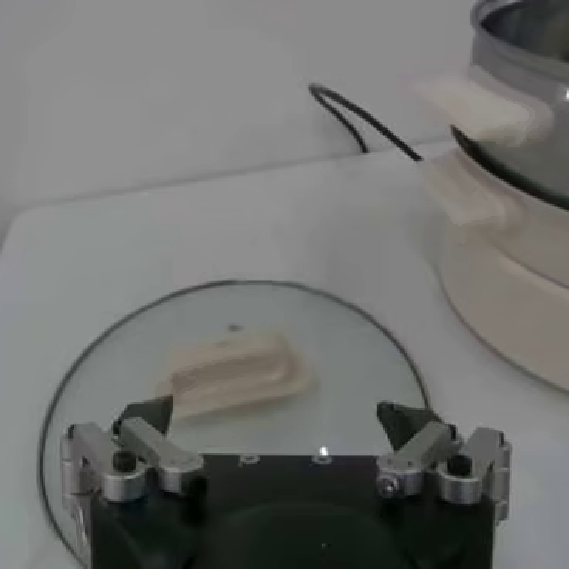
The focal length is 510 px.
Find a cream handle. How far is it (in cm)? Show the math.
Pixel: (235, 371)
Opposite edges: (157, 387), (300, 355)
Size in the image = √((300 − 157)² + (387 − 355)²) = 147 px
Physical size ≈ 10.2 cm
Depth = focal length × physical size / size in the image = 510 × 10.2 / 147 = 35.4 cm
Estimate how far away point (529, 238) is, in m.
0.33
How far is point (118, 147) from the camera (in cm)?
60.9
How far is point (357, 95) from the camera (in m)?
0.63
